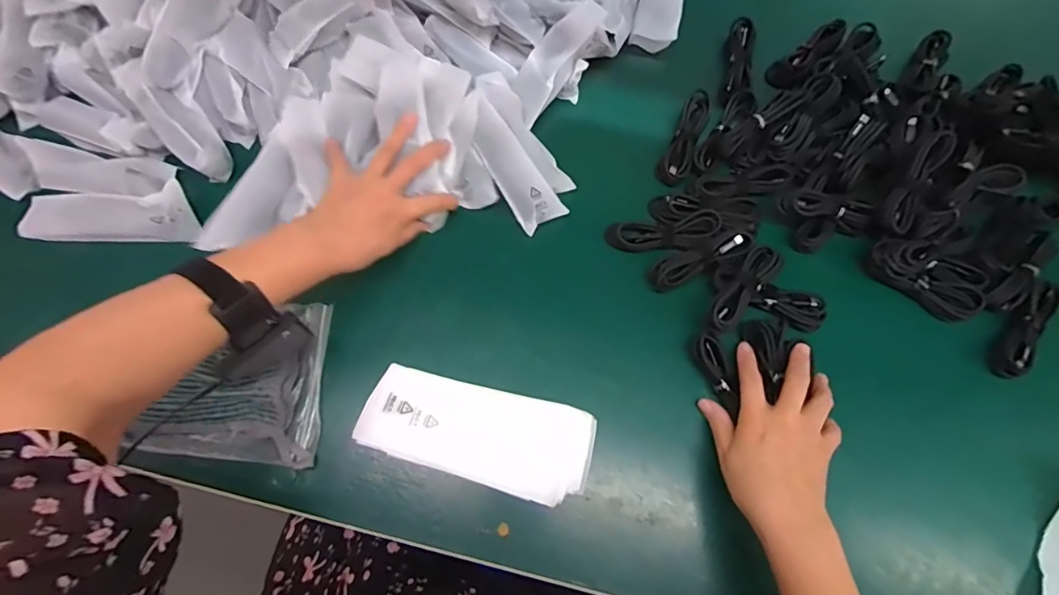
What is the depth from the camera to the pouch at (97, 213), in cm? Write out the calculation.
Edge pixels: (17, 224), (200, 224)
Real span across the view ~ 18.2 cm
Apparent span = 200 - 17 = 183 px
Focal length ~ 480 px
Depth = focal length * real span / apparent span = 480 * 18.2 / 183 = 47.7 cm
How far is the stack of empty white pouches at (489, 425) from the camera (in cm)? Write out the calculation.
Edge pixels: (366, 401), (589, 464)
Real span across the view ~ 21.2 cm
Apparent span = sqrt((589 - 366)**2 + (464 - 401)**2) = 232 px
Depth = focal length * real span / apparent span = 480 * 21.2 / 232 = 43.9 cm
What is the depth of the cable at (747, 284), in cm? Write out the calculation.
Edge pixels: (773, 249), (710, 328)
Real span across the view ~ 9.7 cm
Apparent span = sqrt((773 - 710)**2 + (328 - 249)**2) = 101 px
Depth = focal length * real span / apparent span = 480 * 9.7 / 101 = 46.1 cm
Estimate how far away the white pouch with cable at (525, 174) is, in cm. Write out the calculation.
Edge pixels: (479, 98), (562, 216)
Real span across the view ~ 14.9 cm
Apparent span = sqrt((562 - 479)**2 + (216 - 98)**2) = 144 px
Depth = focal length * real span / apparent span = 480 * 14.9 / 144 = 49.7 cm
